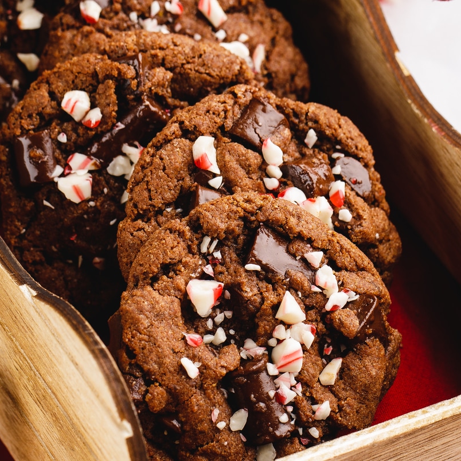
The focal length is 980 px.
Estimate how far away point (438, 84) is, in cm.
36.6
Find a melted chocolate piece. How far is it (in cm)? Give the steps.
Position in the image: (258, 402)
Endpoints: (243, 360), (272, 441)
Size in pixels = sqrt((272 - 243)^2 + (441 - 360)^2) = 86 px
True size: about 2.2 cm
Depth = focal length * true size / size in pixels = 980 * 2.2 / 86 = 25.1 cm
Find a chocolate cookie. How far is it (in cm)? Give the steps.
Position in the image: (93, 157)
Endpoints: (30, 272), (159, 36)
Size in pixels = sqrt((159 - 30)^2 + (272 - 36)^2) = 269 px
True size: about 7.8 cm
Depth = focal length * true size / size in pixels = 980 * 7.8 / 269 = 28.4 cm
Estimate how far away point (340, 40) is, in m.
0.340
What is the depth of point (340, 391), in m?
0.262
